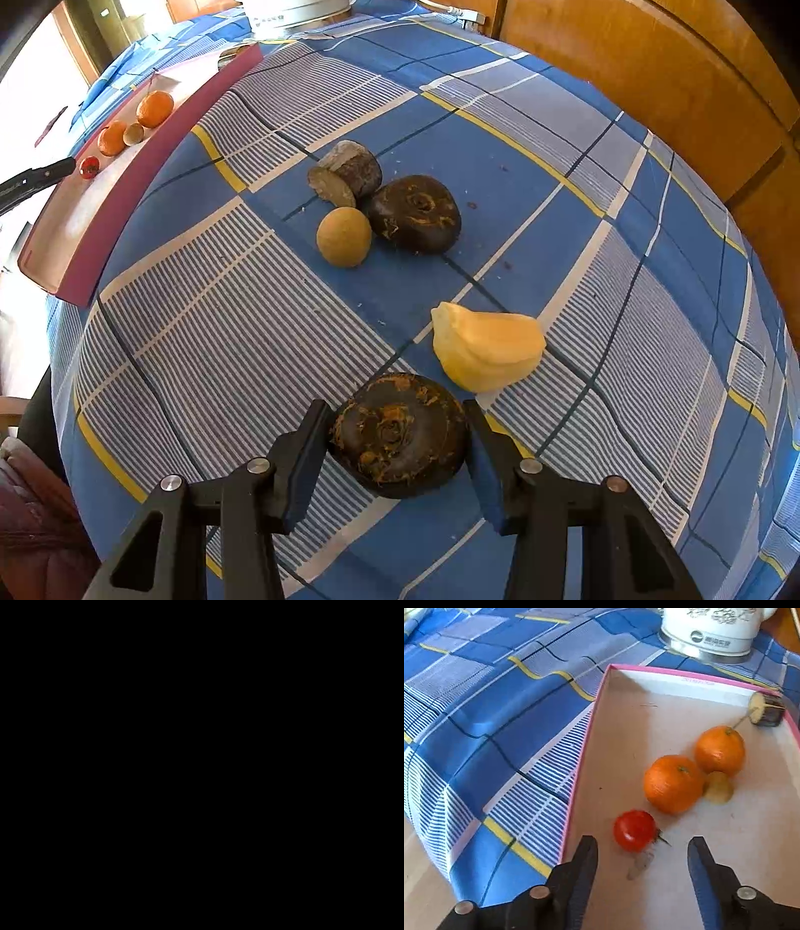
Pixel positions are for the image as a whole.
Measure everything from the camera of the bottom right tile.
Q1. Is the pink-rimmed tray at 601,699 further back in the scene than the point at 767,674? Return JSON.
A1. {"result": false}

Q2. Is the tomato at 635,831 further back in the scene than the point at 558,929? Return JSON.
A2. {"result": true}

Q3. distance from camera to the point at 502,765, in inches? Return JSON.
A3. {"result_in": 7.8}

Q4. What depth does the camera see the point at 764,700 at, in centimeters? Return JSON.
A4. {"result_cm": 20.9}

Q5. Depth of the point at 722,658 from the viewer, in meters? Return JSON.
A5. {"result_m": 0.315}

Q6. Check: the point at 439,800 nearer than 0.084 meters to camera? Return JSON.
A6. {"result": false}

